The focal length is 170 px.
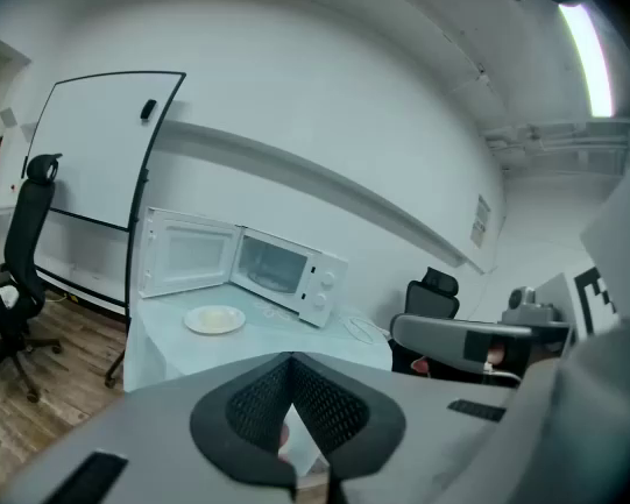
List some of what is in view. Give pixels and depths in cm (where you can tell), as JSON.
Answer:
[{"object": "whiteboard", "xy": [94, 179]}, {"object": "dish", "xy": [214, 318], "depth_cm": 40.0}]

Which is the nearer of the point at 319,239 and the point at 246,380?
the point at 246,380

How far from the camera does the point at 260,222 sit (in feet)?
3.61

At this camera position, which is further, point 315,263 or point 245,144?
point 245,144

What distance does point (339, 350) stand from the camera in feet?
1.63

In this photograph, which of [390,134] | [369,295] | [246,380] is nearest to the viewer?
[246,380]

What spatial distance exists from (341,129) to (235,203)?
2.711 ft

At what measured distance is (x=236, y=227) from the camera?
2.043ft

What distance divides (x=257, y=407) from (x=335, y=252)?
125.0 centimetres

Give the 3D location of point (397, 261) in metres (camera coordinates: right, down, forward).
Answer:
(0.732, 0.074, 1.508)

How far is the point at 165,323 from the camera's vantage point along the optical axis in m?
0.31

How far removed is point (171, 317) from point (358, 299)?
4.375ft

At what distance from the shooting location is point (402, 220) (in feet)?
4.76

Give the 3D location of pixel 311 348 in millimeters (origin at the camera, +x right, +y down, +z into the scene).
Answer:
(-5, 277, 461)

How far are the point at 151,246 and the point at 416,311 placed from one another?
1619 millimetres

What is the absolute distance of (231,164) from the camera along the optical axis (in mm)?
985

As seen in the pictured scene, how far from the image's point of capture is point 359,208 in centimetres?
130.8

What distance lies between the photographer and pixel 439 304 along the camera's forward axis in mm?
1247
